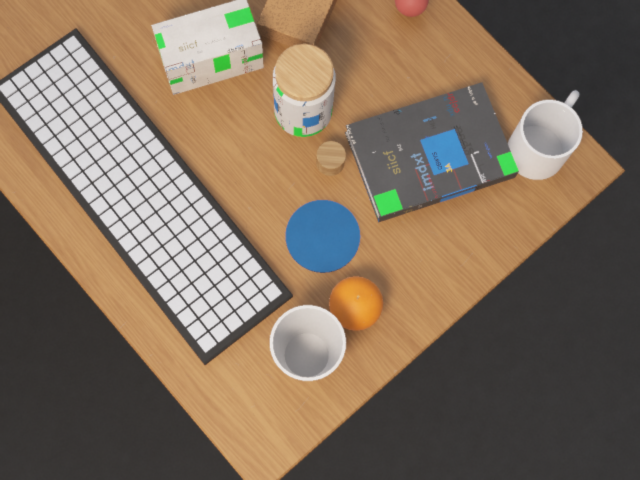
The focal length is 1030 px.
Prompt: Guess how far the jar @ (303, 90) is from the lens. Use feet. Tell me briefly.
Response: The camera sees the jar @ (303, 90) at a depth of 3.8 ft.

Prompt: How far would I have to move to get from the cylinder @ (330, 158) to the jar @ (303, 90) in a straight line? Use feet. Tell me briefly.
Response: The real-world distance between the cylinder @ (330, 158) and the jar @ (303, 90) is approximately 0.4 ft.

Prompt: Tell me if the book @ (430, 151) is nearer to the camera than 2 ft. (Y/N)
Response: N

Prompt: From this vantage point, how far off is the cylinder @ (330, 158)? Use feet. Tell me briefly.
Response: The cylinder @ (330, 158) is at a depth of 4.0 ft.

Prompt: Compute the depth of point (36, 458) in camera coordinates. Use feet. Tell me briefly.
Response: The distance from the camera to point (36, 458) is 5.7 ft.

